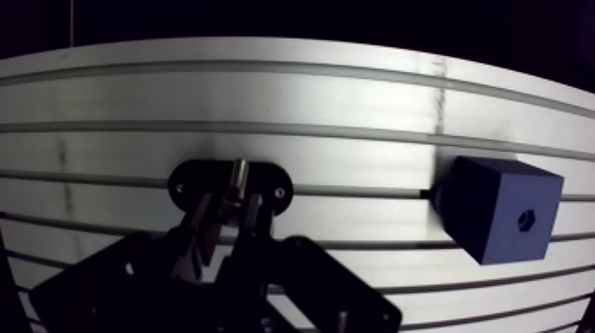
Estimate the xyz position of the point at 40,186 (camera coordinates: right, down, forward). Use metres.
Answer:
(-0.260, 0.011, 0.276)

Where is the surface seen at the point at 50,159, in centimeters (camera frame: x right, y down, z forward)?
(-23.9, -1.6, 27.0)

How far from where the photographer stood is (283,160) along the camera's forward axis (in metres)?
0.28

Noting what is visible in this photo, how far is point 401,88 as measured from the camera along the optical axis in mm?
265

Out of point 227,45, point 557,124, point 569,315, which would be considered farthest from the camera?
point 569,315

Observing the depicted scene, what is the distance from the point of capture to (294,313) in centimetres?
31.2

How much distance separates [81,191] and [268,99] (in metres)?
0.20

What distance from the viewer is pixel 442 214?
0.922ft

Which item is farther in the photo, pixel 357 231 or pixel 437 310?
pixel 437 310

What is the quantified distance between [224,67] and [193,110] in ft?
0.14

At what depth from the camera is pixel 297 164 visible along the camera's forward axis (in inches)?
10.97

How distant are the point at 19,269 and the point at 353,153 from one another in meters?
0.41

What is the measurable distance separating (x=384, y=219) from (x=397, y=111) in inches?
3.74

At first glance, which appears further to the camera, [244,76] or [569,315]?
[569,315]

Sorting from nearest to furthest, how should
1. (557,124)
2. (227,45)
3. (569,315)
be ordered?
(227,45)
(557,124)
(569,315)

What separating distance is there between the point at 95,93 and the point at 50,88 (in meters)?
0.06

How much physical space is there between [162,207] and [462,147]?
0.27 m

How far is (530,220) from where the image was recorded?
226 millimetres

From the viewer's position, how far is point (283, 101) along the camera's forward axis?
0.871 feet

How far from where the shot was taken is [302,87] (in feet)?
0.86

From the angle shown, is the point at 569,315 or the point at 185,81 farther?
the point at 569,315

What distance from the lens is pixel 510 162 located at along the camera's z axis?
26.2cm

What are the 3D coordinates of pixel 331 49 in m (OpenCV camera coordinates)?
(0.030, -0.101, 0.256)
